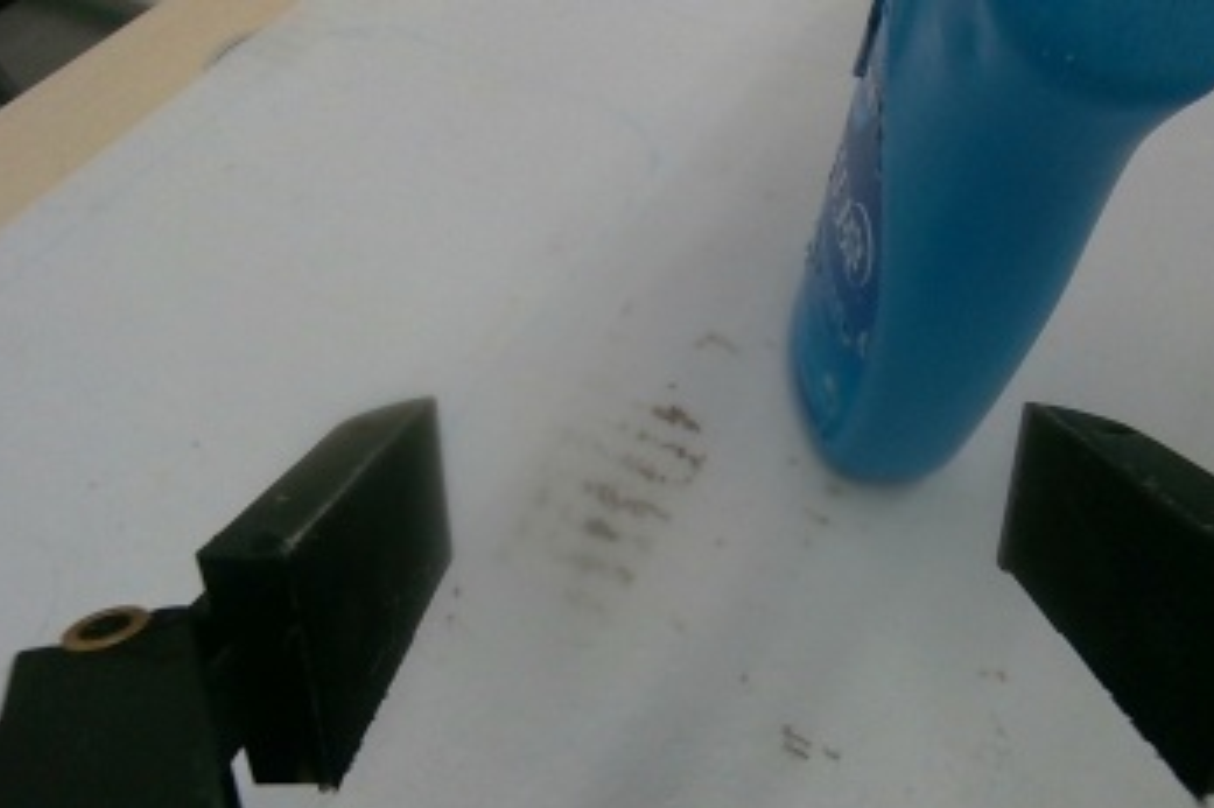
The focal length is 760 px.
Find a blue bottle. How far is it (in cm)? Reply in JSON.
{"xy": [1012, 96], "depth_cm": 12.5}
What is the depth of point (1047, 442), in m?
0.09
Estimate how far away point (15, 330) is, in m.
0.26
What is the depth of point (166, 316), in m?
0.27
